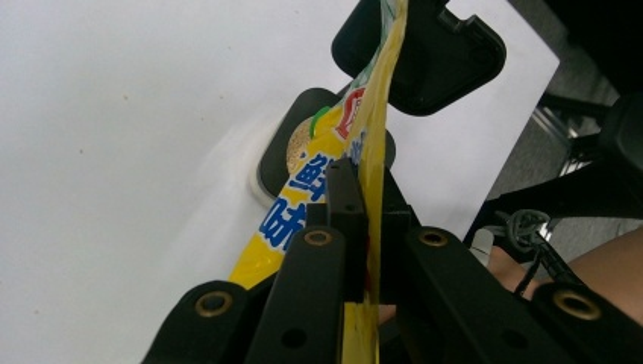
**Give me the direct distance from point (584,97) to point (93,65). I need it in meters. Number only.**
1.717

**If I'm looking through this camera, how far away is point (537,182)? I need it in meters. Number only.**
1.305

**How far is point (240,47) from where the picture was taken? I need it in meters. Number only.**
0.270

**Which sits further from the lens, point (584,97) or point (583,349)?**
point (584,97)

